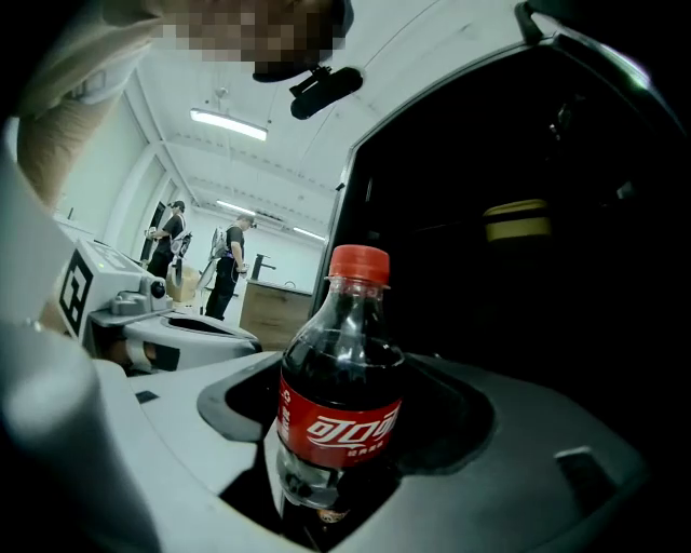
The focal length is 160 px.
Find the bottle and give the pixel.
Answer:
[339,400]

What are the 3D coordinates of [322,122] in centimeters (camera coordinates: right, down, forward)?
(-31.0, -213.1, 179.6)

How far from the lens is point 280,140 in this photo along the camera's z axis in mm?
2185

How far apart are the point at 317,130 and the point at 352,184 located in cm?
262.7

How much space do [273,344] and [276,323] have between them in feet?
0.345

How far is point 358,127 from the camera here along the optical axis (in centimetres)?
181.6

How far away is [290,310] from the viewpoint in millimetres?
796

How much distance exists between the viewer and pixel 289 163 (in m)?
2.773

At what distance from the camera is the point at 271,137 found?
6.928 ft

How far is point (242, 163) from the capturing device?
101.53 inches

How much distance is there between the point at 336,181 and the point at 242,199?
301.8 cm

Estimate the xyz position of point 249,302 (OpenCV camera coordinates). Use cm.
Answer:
(-44.4, 13.6, 69.9)

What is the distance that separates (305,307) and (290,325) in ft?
0.390

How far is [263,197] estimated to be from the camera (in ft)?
13.841

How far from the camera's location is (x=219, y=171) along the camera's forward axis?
9.779 ft
